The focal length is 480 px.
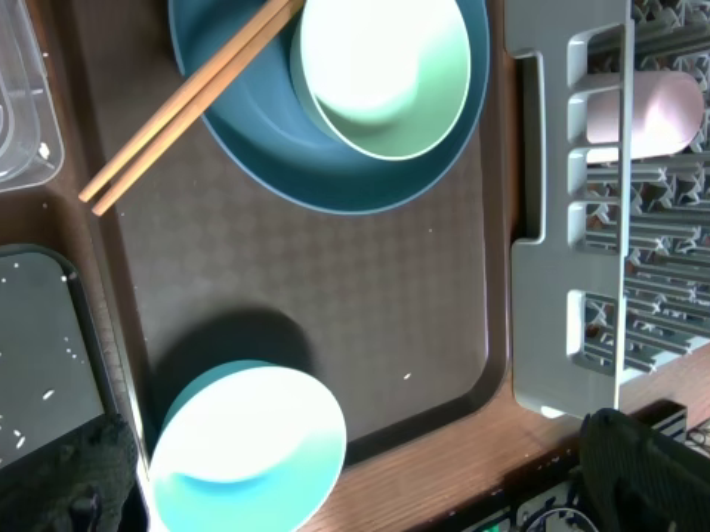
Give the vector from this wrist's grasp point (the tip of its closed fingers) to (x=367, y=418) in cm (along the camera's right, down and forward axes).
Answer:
(1.1, 8.7, 28.5)

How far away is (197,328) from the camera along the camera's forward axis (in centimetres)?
30.5

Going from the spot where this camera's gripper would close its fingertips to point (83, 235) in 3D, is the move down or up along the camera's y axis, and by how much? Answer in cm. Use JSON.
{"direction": "up", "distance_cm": 5.1}

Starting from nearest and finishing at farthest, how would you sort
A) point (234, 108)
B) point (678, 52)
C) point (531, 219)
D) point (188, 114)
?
point (188, 114)
point (234, 108)
point (531, 219)
point (678, 52)

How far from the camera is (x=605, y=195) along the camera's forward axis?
354mm

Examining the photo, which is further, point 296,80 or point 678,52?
point 678,52

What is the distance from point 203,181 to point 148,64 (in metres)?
0.071

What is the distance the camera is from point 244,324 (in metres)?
0.320

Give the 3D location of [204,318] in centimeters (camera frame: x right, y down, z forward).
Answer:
(-9.6, 3.3, 30.6)

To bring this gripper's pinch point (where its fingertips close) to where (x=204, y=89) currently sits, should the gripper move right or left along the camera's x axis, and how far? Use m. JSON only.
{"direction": "left", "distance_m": 0.071}

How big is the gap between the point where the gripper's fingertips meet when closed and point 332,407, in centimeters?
22.8

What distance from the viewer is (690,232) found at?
1.410 feet

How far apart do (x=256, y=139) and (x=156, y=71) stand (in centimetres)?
6.7

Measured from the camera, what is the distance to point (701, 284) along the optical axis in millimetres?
505

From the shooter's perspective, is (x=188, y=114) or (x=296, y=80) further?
(x=296, y=80)

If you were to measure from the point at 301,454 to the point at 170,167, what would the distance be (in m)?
0.213

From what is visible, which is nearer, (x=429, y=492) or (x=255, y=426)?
(x=255, y=426)

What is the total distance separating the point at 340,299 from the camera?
1.154 feet

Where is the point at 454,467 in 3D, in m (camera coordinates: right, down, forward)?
(0.090, 0.184, 0.435)

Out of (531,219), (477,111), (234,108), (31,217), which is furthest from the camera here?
(531,219)

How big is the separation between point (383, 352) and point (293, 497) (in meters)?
0.122

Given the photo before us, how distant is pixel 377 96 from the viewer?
1.084ft

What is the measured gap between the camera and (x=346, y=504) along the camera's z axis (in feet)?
1.261

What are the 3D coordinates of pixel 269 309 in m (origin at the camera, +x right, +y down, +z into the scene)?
(-0.058, 0.030, 0.326)

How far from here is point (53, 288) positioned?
0.263 metres

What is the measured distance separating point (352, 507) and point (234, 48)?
0.345 metres

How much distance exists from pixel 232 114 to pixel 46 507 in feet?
0.832
